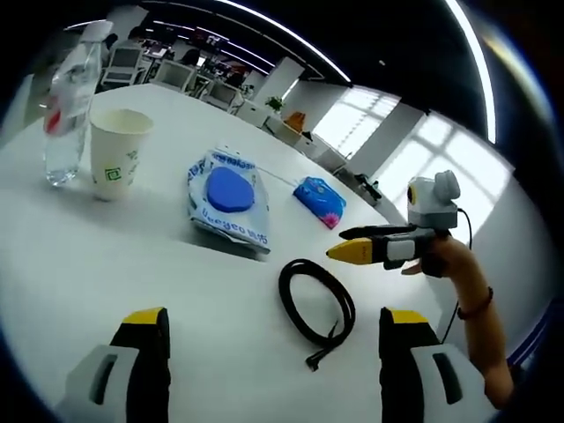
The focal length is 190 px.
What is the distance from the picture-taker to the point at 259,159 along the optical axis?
0.513 meters

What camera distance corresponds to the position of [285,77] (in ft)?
14.776

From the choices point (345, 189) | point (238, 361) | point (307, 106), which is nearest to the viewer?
point (238, 361)

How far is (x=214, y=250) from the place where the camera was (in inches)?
7.68

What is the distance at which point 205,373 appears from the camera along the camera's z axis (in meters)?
0.098

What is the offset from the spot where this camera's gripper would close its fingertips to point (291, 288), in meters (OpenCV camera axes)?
(0.016, 0.032, 0.101)

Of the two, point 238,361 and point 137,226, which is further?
point 137,226

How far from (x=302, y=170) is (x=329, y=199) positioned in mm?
322

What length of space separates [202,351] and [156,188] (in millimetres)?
193

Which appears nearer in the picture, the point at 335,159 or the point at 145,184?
the point at 145,184

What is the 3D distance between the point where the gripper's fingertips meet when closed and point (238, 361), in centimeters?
7.2

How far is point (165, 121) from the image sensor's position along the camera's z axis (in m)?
0.337

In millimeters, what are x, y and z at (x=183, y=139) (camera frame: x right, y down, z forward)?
(-203, -174, 327)

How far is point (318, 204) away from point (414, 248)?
30.4 centimetres

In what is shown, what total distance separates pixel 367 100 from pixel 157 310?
4540 millimetres

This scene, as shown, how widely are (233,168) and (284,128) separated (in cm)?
337.0

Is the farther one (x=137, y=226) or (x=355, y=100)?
(x=355, y=100)

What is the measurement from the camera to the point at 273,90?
470.3 cm

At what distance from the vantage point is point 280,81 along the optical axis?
4.560 metres

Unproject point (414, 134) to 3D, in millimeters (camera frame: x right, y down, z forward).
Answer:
(2153, -1423, 2187)

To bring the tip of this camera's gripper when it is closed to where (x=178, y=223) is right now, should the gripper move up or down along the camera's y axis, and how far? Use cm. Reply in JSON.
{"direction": "up", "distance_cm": 5.0}

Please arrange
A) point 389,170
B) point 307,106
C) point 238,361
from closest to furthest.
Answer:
point 238,361
point 389,170
point 307,106

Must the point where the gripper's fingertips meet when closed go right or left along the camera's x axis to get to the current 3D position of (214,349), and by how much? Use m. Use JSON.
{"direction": "left", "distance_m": 0.050}

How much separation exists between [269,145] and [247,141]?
0.516ft

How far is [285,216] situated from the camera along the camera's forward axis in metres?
0.357

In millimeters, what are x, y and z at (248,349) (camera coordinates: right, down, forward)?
(-29, 111, 135)

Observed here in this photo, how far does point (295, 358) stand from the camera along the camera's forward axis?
152 millimetres
